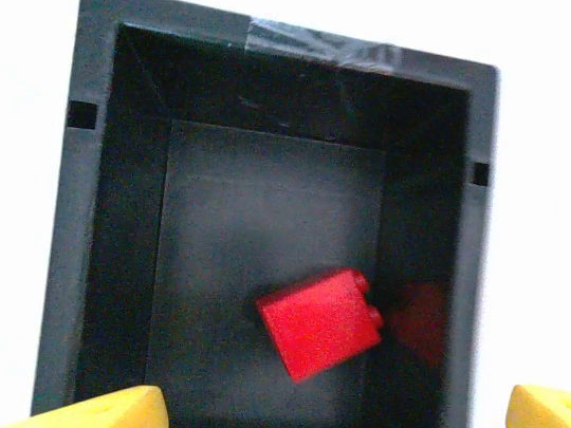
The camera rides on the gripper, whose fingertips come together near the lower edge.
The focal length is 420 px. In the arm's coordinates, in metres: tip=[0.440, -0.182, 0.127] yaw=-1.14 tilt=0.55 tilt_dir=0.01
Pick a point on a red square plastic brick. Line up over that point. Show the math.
Red square plastic brick: pixel (319, 321)
Going straight down, the gripper lands at: (292, 351)
Error right in the image ≈ 0.010 m
Error up in the image ≈ 0.011 m
Image right, in the arm's axes = (cos(yaw), sin(yaw)) = (cos(-1.14), sin(-1.14)) = (0.418, -0.909)
Image up, in the arm's axes = (-sin(yaw), cos(yaw)) = (0.909, 0.418)
Move = error right × image right + error up × image up = 0.010 × (0.418, -0.909) + 0.011 × (0.909, 0.418) = (0.014, -0.004) m
Goal = tip + move = (0.440, -0.182) + (0.014, -0.004) = (0.454, -0.186) m
Distance to move = √(0.014² + (-0.004)²) = 0.015 m
Lined up before the move (within 0.02 m)? 0.015 < 0.02, so yes
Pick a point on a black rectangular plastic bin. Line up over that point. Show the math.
Black rectangular plastic bin: pixel (481, 218)
Going straight down, the gripper lands at: (292, 351)
Error right in the image ≈ 0.052 m
Error up in the image ≈ 0.046 m
Image right, in the arm's axes = (cos(yaw), sin(yaw)) = (cos(-1.14), sin(-1.14)) = (0.418, -0.909)
Image up, in the arm's axes = (-sin(yaw), cos(yaw)) = (0.909, 0.418)
Move = error right × image right + error up × image up = 0.052 × (0.418, -0.909) + 0.046 × (0.909, 0.418) = (0.064, -0.028) m
Goal = tip + move = (0.440, -0.182) + (0.064, -0.028) = (0.504, -0.210) m
Distance to move = √(0.064² + (-0.028)²) = 0.070 m
Lined up before the move (within 0.02 m)? 0.070 ≥ 0.02, so no
